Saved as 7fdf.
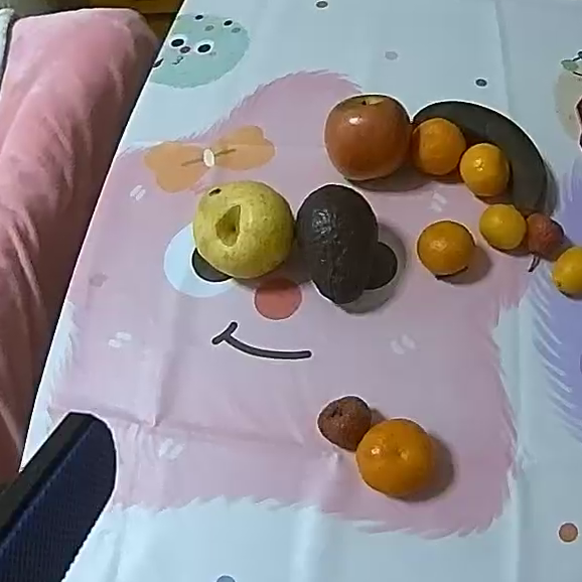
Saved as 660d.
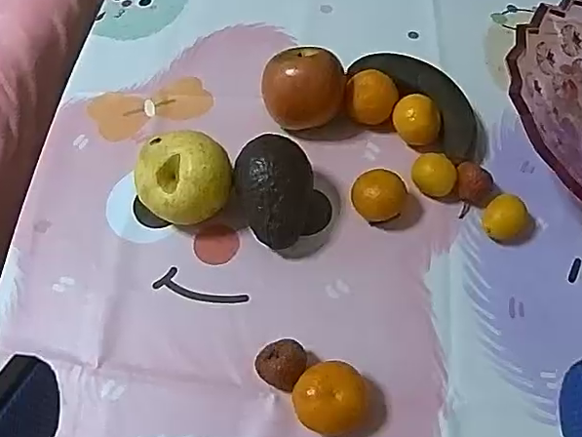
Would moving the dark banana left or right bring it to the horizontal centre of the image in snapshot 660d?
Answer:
Left.
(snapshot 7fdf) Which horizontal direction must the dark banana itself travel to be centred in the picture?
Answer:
Left.
